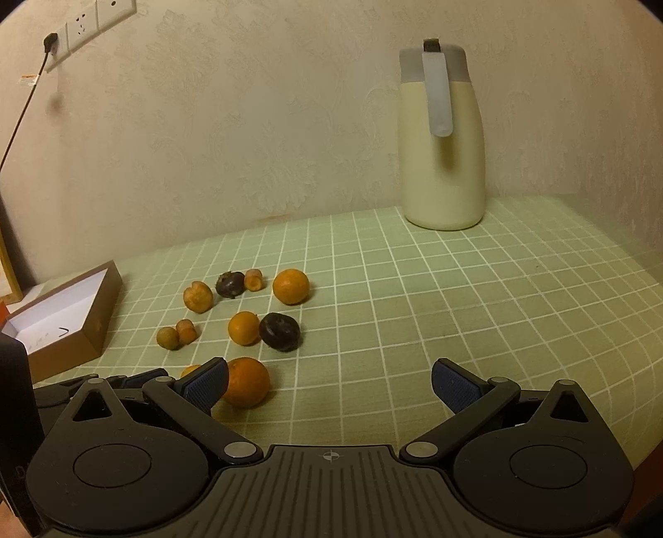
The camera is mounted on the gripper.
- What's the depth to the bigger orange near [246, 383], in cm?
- Roughly 21.9 cm from the viewpoint.
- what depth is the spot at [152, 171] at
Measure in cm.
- 47.7 cm or so.
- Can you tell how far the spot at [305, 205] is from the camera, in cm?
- Estimated at 53.8 cm.
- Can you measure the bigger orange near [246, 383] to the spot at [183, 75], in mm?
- I'd say 495 mm.
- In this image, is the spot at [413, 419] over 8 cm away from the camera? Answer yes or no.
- Yes
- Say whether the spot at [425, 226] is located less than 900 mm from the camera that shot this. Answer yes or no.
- Yes
